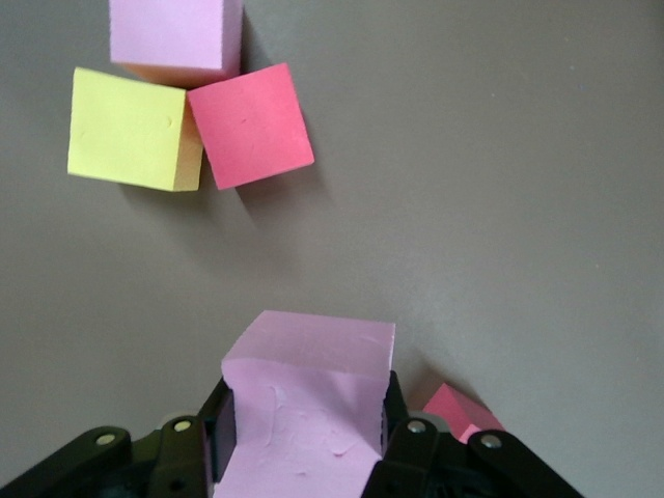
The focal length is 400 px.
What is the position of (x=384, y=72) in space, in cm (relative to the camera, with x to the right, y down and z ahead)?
(3.6, -13.4, 29.6)

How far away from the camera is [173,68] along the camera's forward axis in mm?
234

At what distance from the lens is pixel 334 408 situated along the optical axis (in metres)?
0.14

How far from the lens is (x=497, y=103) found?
12.07 inches

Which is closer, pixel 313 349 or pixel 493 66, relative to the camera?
pixel 313 349

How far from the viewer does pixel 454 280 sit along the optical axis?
0.33 m

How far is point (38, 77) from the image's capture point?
279 mm

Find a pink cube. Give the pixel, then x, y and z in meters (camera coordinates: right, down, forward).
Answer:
(306,410), at (-0.010, 0.053, 0.136)

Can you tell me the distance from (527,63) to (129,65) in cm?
27.8

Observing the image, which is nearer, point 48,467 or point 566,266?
point 48,467

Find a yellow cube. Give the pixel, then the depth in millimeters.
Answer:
[133,129], 233 millimeters

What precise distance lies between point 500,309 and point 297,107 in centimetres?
23.4

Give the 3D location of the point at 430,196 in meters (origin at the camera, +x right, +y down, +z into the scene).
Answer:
(0.074, -0.045, 0.316)

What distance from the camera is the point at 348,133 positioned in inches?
11.89

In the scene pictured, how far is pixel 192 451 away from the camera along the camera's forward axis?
0.10 m

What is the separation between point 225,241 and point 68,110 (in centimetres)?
14.3

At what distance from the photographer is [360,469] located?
13.7cm

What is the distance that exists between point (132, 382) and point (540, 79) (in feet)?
1.32

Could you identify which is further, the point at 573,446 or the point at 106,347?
the point at 573,446
